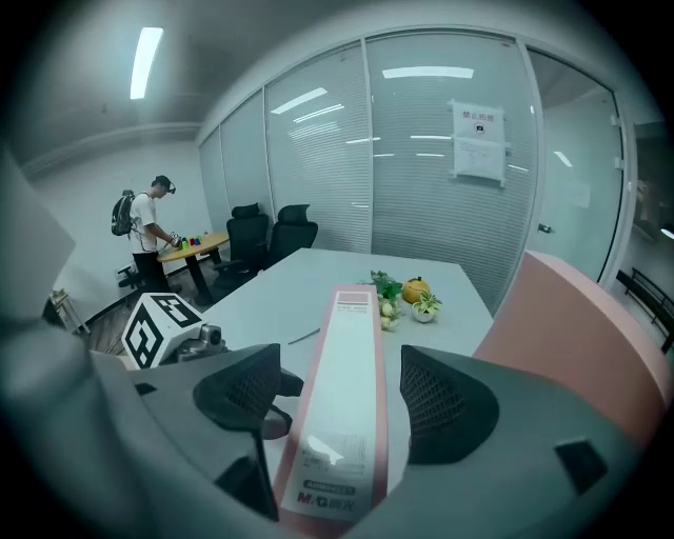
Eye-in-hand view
[request] Work out how far the spot at pixel (453, 258) is from the camera's viewpoint. Answer in a sentence.
[reply] It's roughly 96.7cm from the lens.
[request] Estimate the distance between the camera and the spot at pixel (259, 195). Answer in a sentence.
[reply] It's roughly 166.9cm from the lens.
[request] Order the spot at pixel (371, 302) and the spot at pixel (234, 242) by distance to the camera: which is closest? Answer in a sentence.
[reply] The spot at pixel (371, 302) is closer to the camera.
[request] Which has the lower depth value, the spot at pixel (427, 315) or the spot at pixel (421, 153)? Tell me briefly.
[reply] The spot at pixel (427, 315).
[request] From where this photo was taken, how far away is the spot at pixel (265, 232)? Answer in a sentence.
[reply] The camera is 170.7cm from the spot at pixel (265, 232).
[request] Distance between the spot at pixel (427, 315) and the spot at pixel (371, 302) please
Tell me briefly.
[reply] Just about 34.1cm.
[request] Not the pixel distance, the real one: how far is the spot at pixel (259, 195) from the spot at pixel (265, 232)? Tell me briefly.
[reply] Somewhere around 45.6cm.
